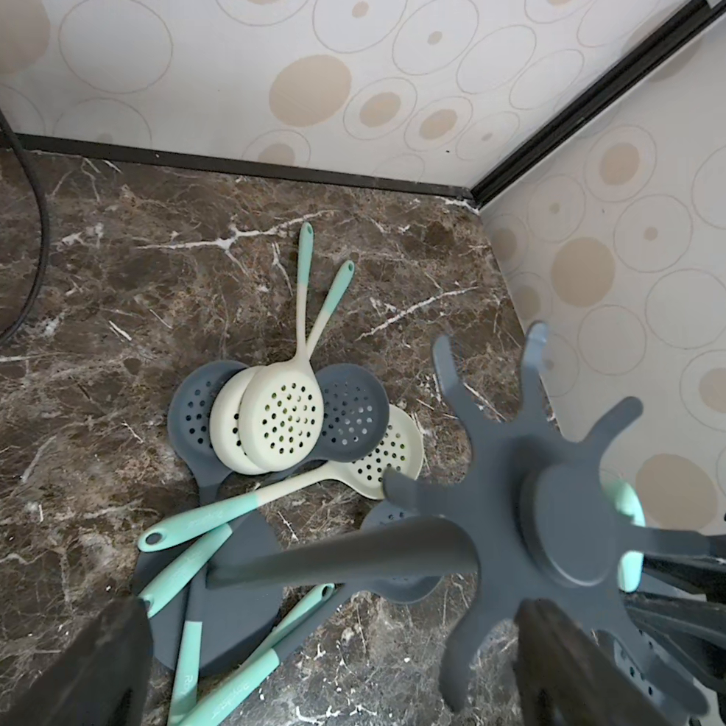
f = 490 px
Prompt: Which way is the teal handle at pixel (196, 522) from the fingertips, left or right, and how far? No need to be exact. Tell me briefly.
Response: Should be 114 mm to the left.

Prompt: Project the fingertip-to-teal handle at pixel (196, 522) vector onto the approach axis: how long is it? No need to be exact. Tell me briefly.
Response: Still 249 mm.

